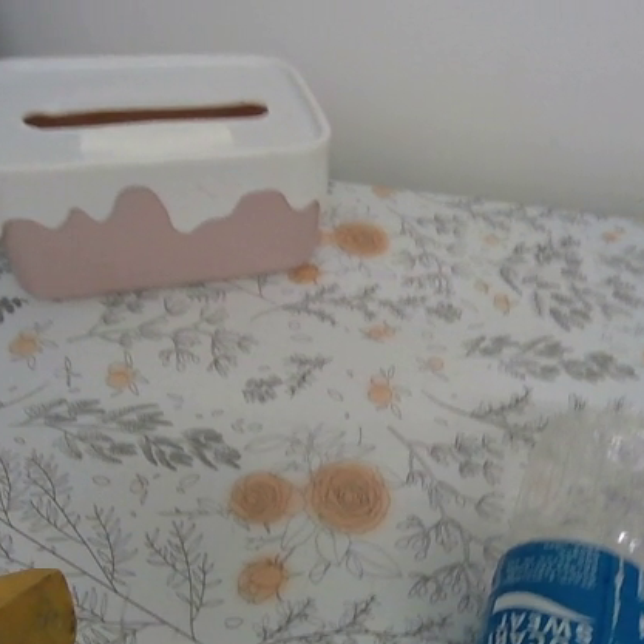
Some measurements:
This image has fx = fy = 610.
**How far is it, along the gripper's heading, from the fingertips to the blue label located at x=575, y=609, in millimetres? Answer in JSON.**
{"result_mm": 78}

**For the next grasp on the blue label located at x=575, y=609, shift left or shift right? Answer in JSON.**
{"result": "right"}

